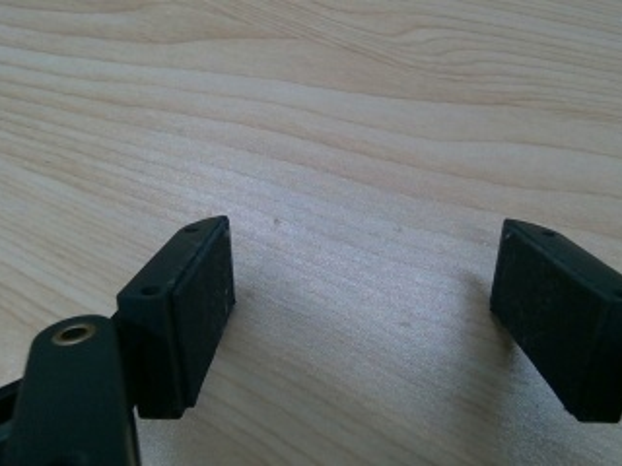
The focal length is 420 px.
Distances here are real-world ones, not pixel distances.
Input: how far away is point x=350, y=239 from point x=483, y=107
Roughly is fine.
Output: 6 centimeters
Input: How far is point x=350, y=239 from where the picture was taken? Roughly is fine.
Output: 11 centimeters
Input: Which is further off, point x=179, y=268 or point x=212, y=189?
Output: Point x=212, y=189
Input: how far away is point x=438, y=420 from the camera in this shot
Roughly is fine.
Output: 9 centimeters
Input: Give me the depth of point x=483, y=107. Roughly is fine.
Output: 13 centimeters
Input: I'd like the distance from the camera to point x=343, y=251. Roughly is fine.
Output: 11 centimeters
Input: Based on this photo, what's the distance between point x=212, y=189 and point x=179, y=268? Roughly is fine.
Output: 5 centimeters
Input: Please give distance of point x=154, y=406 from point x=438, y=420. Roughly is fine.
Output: 6 centimeters
